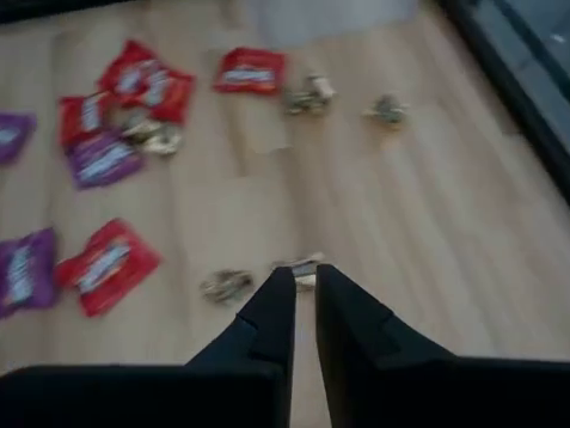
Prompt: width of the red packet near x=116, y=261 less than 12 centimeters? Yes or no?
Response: yes

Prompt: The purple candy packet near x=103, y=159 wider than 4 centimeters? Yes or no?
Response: yes

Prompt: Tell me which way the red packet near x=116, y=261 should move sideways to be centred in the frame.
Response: right

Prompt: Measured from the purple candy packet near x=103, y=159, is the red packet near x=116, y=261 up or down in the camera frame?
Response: down

